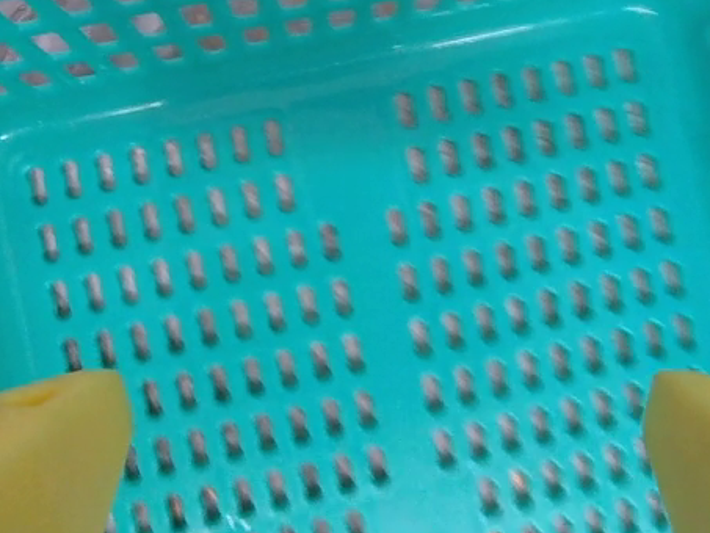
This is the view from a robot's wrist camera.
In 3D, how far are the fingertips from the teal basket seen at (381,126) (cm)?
Approx. 11.3 cm
